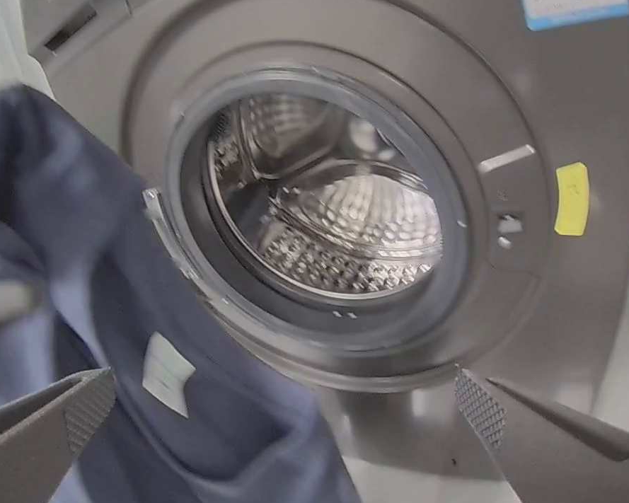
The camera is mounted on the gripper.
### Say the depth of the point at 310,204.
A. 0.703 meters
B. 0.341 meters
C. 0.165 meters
A

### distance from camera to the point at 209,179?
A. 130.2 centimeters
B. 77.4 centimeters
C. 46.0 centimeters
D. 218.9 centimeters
C

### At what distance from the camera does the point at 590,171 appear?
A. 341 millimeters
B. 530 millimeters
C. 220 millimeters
C

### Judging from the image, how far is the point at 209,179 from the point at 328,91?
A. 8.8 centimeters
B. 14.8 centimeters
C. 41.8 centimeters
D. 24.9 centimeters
D

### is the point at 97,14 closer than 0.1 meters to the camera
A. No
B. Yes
A

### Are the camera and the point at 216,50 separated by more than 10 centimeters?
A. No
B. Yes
B

